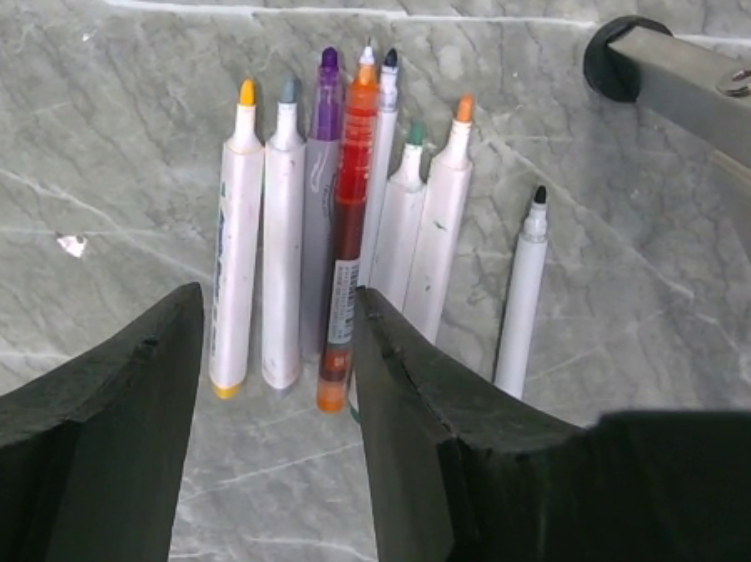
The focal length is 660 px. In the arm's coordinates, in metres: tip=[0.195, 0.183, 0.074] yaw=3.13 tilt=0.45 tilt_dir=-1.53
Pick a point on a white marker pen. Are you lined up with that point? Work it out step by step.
White marker pen: at (242, 152)
Going straight down, the gripper lands at: (287, 203)
Gap right in the image ≈ -0.012 m
Gap up in the image ≈ 0.017 m
Image right, in the arm's axes = (cos(yaw), sin(yaw)) = (cos(3.13), sin(3.13)) = (-1.000, 0.012)
Image up, in the arm's axes = (-sin(yaw), cos(yaw)) = (-0.012, -1.000)
Move = gap right × image right + gap up × image up = -0.012 × (-1.000, 0.012) + 0.017 × (-0.012, -1.000) = (0.012, -0.017) m
Target = tip + move = (0.195, 0.183) + (0.012, -0.017) = (0.207, 0.166) m
Distance to move = √(0.012² + (-0.017)²) = 0.021 m
Lined up (within 0.02 m)? 0.021 ≥ 0.02, so no
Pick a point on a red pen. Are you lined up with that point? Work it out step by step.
Red pen: at (361, 102)
Going straight down, the gripper lands at: (287, 203)
Gap right in the image ≈ 0.022 m
Gap up in the image ≈ 0.033 m
Image right, in the arm's axes = (cos(yaw), sin(yaw)) = (cos(3.13), sin(3.13)) = (-1.000, 0.012)
Image up, in the arm's axes = (-sin(yaw), cos(yaw)) = (-0.012, -1.000)
Move = gap right × image right + gap up × image up = 0.022 × (-1.000, 0.012) + 0.033 × (-0.012, -1.000) = (-0.022, -0.033) m
Target = tip + move = (0.195, 0.183) + (-0.022, -0.033) = (0.173, 0.150) m
Distance to move = √((-0.022)² + (-0.033)²) = 0.040 m
Lined up (within 0.02 m)? 0.040 ≥ 0.02, so no
